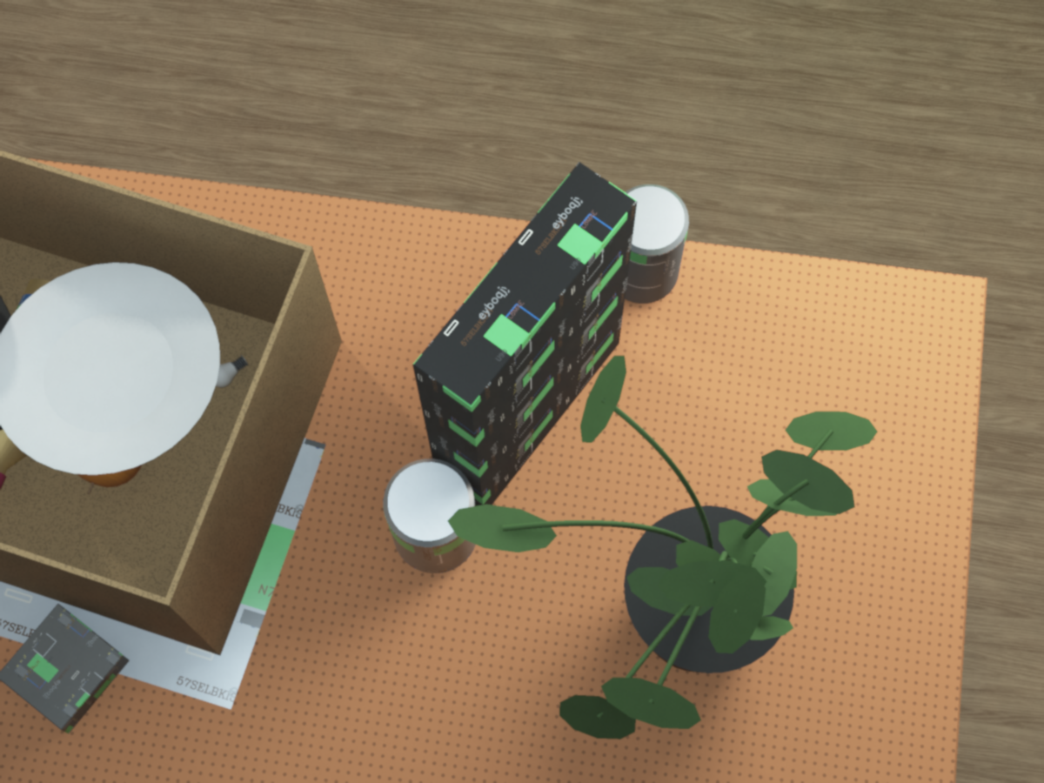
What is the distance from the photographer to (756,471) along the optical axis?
5.092 feet

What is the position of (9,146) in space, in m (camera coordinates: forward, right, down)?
(2.581, -0.750, -0.358)

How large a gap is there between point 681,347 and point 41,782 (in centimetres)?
66.7

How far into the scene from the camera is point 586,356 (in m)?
1.495

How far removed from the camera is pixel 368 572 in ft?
5.011

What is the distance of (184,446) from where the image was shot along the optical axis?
5.120 feet

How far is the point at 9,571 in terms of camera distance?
1.429 m

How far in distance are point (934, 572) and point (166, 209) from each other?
71.6cm

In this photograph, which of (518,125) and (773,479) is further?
(518,125)

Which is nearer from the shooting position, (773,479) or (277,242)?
(773,479)

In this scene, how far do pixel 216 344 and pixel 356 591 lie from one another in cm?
25.6

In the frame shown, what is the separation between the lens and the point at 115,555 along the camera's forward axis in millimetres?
1531

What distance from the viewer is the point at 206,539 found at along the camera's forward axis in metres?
1.344

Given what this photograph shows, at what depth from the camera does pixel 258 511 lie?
1.481m

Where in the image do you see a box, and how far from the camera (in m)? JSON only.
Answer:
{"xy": [63, 668], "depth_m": 1.477}

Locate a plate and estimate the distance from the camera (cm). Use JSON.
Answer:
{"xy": [106, 368], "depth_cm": 142.7}

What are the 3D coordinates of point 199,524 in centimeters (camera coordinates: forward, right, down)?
(131.5, -24.0, 9.9)

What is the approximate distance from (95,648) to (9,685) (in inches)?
3.00
